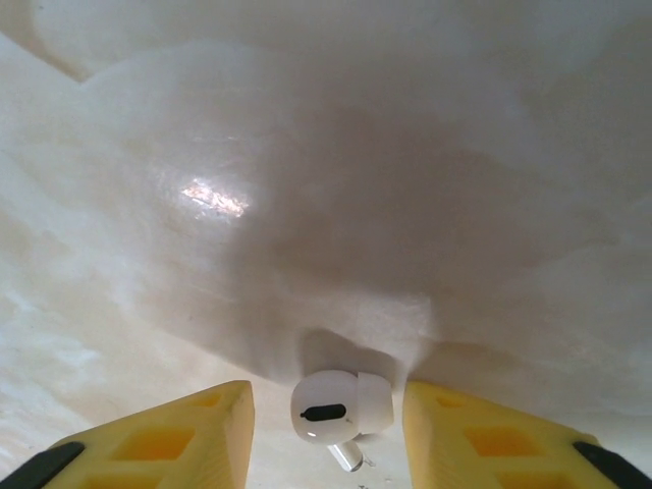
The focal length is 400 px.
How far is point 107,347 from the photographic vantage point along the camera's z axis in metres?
0.11

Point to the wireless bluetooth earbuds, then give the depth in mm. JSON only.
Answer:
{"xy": [341, 408], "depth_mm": 81}

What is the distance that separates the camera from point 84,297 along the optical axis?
0.322 ft

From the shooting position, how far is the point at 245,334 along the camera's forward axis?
0.305 ft

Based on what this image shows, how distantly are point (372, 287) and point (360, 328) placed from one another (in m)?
0.01

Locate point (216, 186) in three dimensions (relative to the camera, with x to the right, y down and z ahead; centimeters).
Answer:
(-2.0, -1.2, 7.5)

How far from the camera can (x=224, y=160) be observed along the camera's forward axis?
2.82 inches

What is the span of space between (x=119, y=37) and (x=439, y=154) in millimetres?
55

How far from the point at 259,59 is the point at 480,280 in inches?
2.10

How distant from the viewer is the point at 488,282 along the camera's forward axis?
0.240 feet

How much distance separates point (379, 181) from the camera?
6.8cm

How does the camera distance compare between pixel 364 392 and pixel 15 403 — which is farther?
pixel 15 403

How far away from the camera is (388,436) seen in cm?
10.1

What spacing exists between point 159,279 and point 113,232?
0.01 meters

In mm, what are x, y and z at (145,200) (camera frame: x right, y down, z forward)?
(-36, -10, 80)

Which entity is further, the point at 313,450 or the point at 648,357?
the point at 313,450

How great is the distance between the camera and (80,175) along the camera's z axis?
8.0 centimetres

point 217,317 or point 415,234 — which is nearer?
point 415,234
